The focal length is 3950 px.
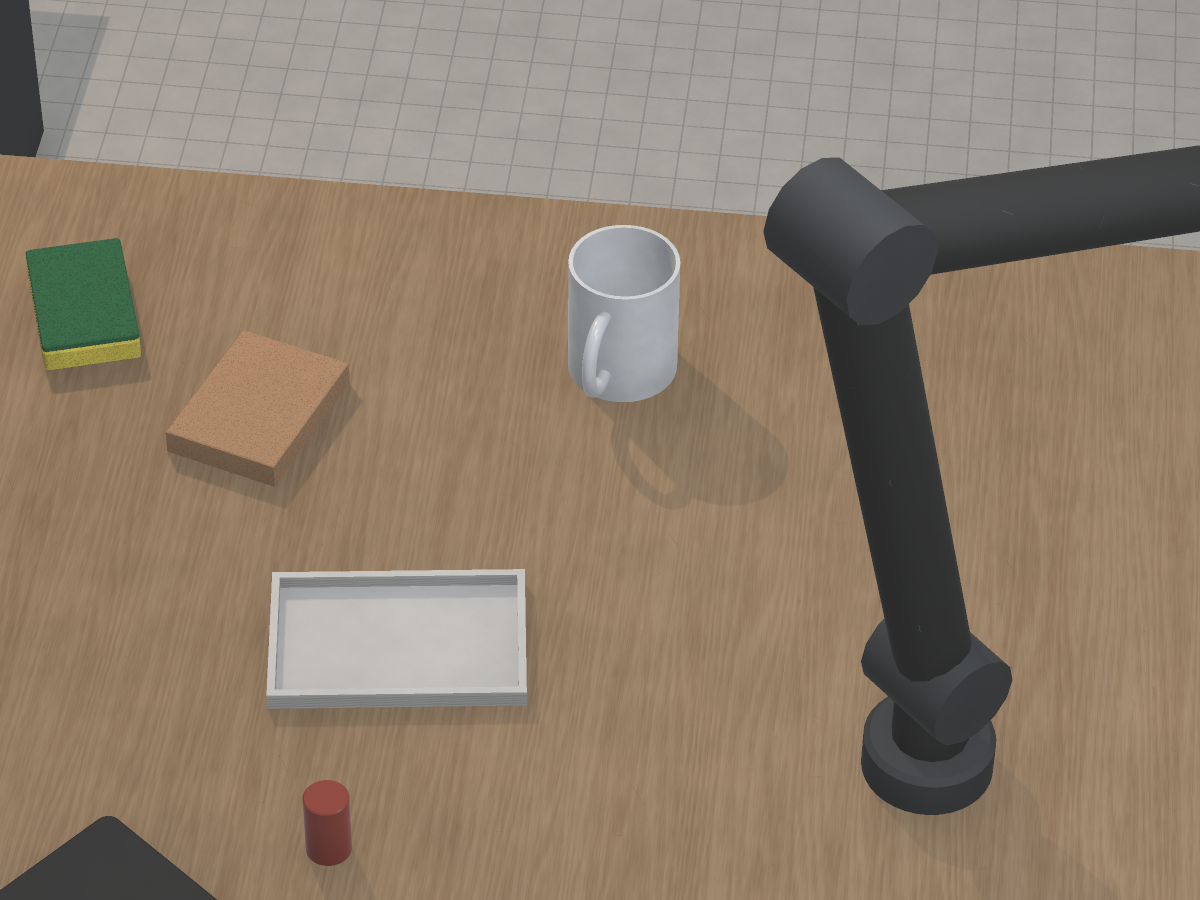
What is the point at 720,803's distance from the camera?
253.5cm

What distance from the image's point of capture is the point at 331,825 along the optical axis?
2467 mm

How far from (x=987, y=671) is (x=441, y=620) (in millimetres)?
394

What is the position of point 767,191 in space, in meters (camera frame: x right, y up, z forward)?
(0.187, 0.289, 4.417)

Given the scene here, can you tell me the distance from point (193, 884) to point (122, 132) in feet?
6.98

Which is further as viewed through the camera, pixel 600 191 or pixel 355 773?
pixel 600 191

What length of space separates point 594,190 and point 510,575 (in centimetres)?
179.5

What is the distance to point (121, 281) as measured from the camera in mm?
2849

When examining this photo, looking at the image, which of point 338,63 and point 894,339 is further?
point 338,63

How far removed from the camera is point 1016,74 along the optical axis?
4568 millimetres

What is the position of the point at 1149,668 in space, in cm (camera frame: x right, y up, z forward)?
(36.5, -14.5, 262.2)

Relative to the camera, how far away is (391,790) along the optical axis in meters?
2.54

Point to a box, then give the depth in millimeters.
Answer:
[258,408], 2762 millimeters

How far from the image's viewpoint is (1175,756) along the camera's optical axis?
2.57 meters

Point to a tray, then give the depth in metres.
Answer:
(397, 639), 2.630 metres

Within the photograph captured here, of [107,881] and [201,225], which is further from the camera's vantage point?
[201,225]

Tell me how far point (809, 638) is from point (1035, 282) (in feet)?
1.31

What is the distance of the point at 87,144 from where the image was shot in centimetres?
446.4

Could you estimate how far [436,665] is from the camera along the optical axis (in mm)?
2614
